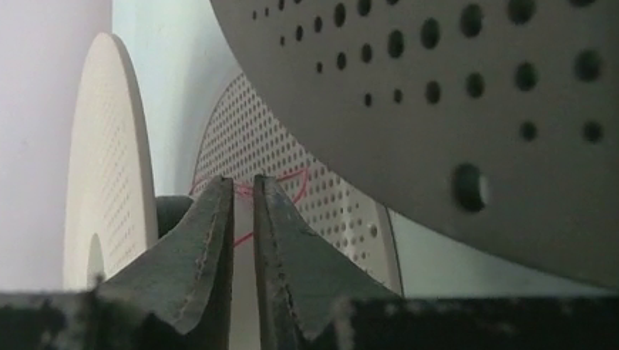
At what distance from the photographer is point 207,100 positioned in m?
0.314

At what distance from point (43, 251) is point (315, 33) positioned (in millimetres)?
610

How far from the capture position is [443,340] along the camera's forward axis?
35mm

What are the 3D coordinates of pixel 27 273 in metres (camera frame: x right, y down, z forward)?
(-0.282, 0.099, 0.596)

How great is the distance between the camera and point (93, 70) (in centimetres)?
21.4

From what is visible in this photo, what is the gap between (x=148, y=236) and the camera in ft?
0.468

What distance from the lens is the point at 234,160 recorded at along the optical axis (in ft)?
0.902

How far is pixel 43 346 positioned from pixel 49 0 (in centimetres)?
68.6

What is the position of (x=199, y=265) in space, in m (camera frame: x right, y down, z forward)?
(-0.016, 0.013, 0.090)

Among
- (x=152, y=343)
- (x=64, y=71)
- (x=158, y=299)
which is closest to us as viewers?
(x=152, y=343)

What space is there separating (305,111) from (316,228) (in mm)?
138

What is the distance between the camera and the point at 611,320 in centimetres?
3.6

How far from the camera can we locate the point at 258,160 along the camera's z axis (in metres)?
0.249

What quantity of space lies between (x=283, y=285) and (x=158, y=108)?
0.349 meters

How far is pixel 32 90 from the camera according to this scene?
2.012 ft

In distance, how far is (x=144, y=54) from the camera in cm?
46.3

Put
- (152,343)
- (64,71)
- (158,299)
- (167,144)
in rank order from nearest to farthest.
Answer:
(152,343) < (158,299) < (167,144) < (64,71)

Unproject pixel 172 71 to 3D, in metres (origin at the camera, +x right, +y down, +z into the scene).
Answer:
(-0.088, -0.066, 0.381)

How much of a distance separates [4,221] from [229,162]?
16.27 inches

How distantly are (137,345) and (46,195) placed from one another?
0.627 metres

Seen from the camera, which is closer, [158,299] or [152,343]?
[152,343]

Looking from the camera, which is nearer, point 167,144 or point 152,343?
point 152,343
